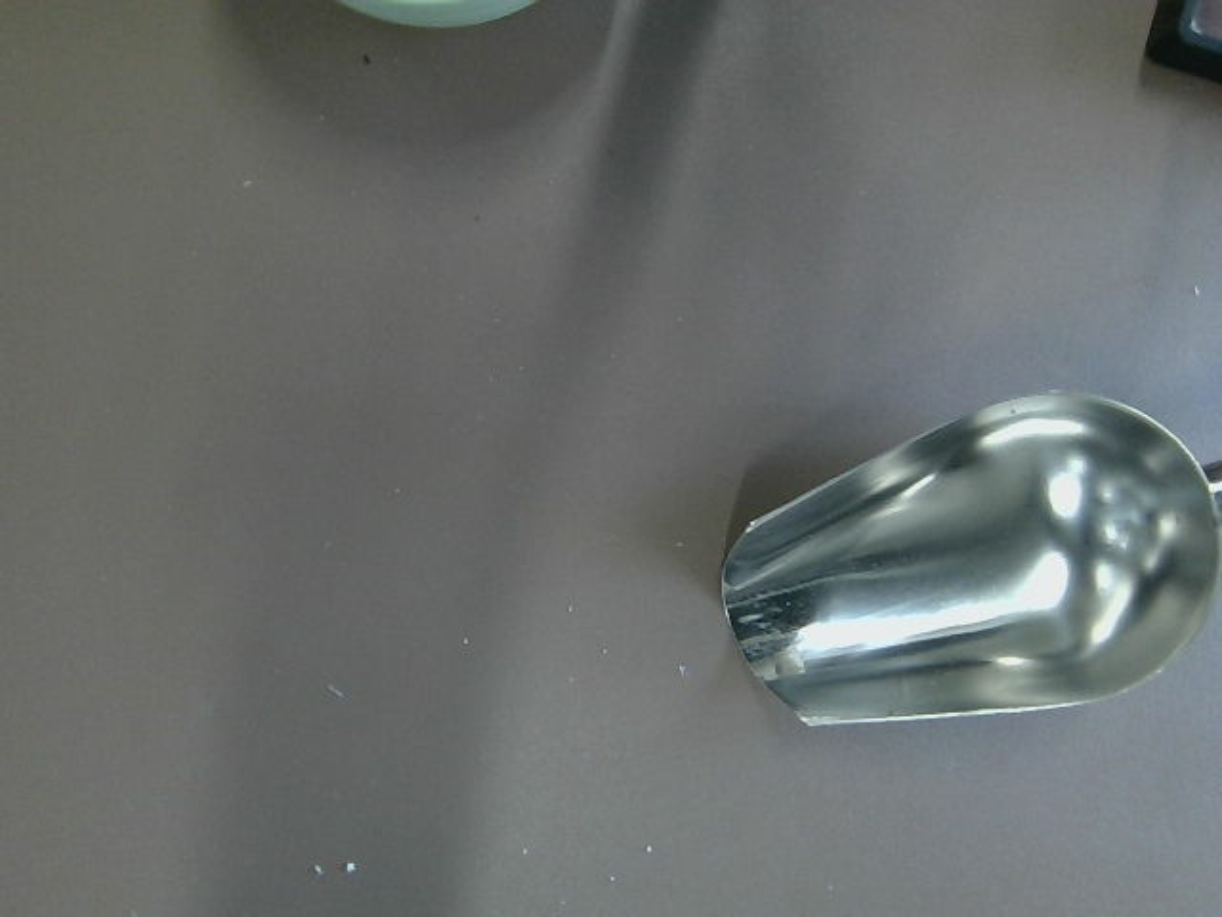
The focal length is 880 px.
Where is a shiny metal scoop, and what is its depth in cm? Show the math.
Pixel: (974, 564)
Endpoints: (962, 418), (985, 713)
Apparent size = sqrt((985 - 962)^2 + (713 - 418)^2) = 296 px
Actual size ≈ 9.6 cm
Distance = focal length * actual size / apparent size = 880 * 9.6 / 296 = 28.5 cm
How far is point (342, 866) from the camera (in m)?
0.301
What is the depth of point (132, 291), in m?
0.298
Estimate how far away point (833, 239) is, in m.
0.306
